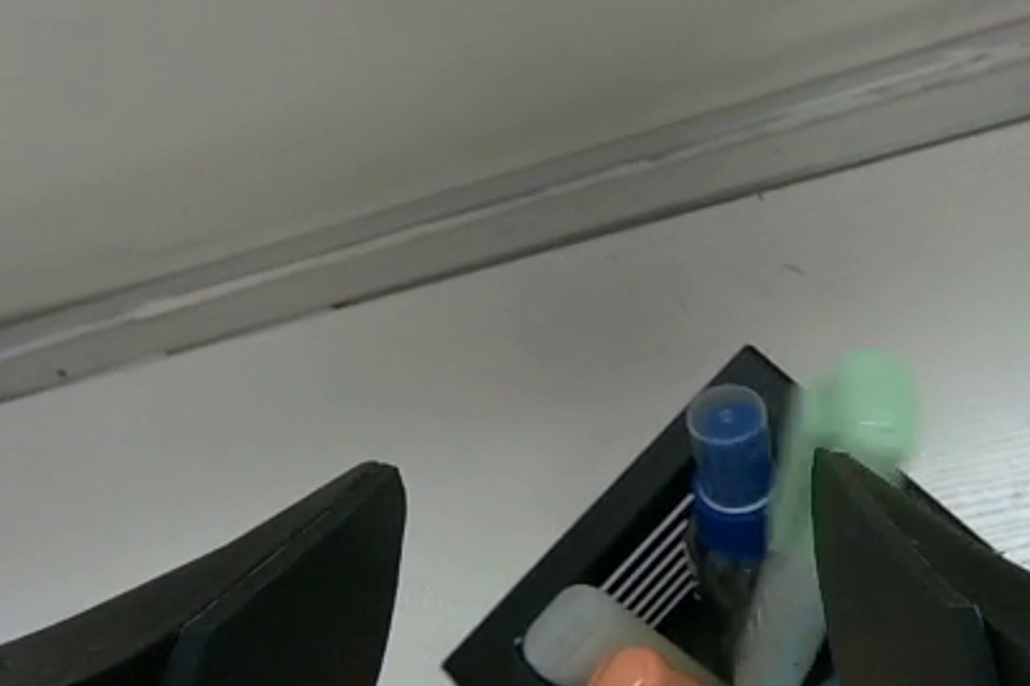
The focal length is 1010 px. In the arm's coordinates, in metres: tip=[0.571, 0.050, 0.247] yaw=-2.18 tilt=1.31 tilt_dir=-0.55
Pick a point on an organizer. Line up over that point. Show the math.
Organizer: at (626, 542)
Going straight down, the gripper lands at: (731, 611)
Offset right in the picture ≈ -0.021 m
Offset up in the picture ≈ 0.014 m
Picture right, in the arm's axes = (cos(yaw), sin(yaw)) = (cos(-2.18), sin(-2.18)) = (-0.572, -0.820)
Picture up, in the arm's axes = (-sin(yaw), cos(yaw)) = (0.820, -0.572)
Move = offset right × picture right + offset up × picture up = -0.021 × (-0.572, -0.820) + 0.014 × (0.820, -0.572) = (0.023, 0.009) m
Goal = tip + move = (0.571, 0.050) + (0.023, 0.009) = (0.594, 0.059) m
Distance to move = √(0.023² + 0.009²) = 0.025 m
Lined up to begin with (within 0.02 m)? 0.025 ≥ 0.02, so no
